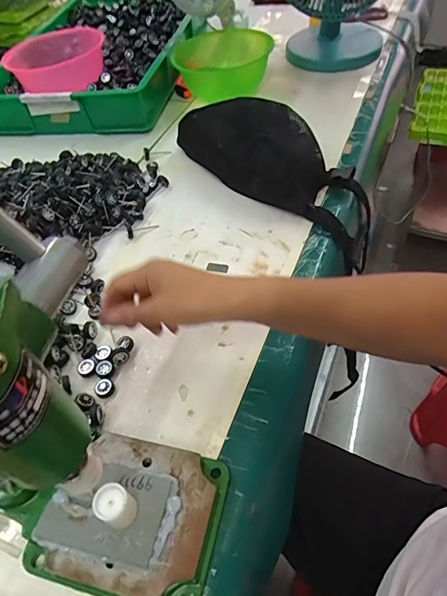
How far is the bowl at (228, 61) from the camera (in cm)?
84.3
